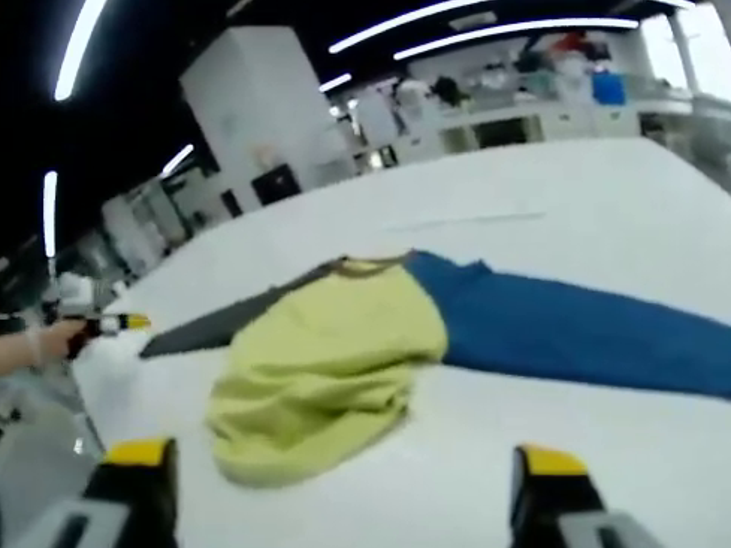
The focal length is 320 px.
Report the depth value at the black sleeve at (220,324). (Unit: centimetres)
Roughly 49.4 cm.
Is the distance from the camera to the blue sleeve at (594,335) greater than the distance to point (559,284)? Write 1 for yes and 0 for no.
0
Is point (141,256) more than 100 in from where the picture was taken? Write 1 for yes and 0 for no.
1
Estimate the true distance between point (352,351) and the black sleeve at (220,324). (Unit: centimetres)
Roughly 32.3 cm.
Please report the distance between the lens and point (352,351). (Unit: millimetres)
Roughly 276 mm.
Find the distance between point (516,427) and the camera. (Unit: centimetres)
Roughly 18.1 cm.
